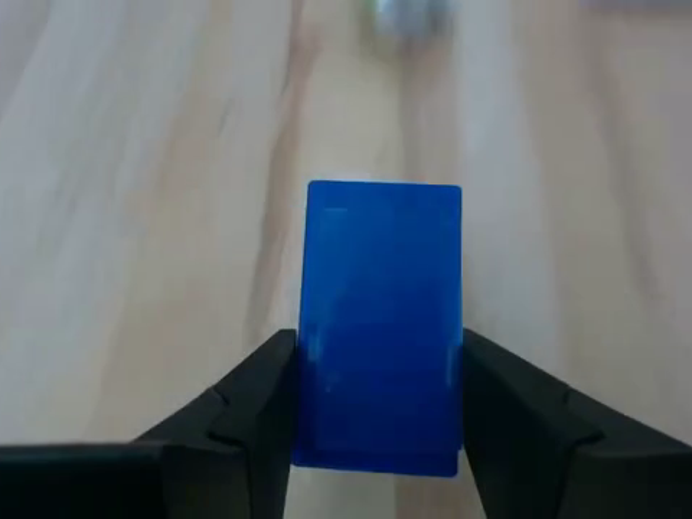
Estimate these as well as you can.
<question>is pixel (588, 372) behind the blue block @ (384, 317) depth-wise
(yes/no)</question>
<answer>yes</answer>
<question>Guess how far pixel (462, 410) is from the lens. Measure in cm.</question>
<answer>approx. 9.4 cm</answer>
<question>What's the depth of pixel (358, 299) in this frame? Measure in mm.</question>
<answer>approx. 95 mm</answer>
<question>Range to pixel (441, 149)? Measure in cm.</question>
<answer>approx. 16.3 cm</answer>
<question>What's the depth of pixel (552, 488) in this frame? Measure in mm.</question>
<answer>approx. 65 mm</answer>
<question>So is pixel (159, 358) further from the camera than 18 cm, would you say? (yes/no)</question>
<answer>no</answer>
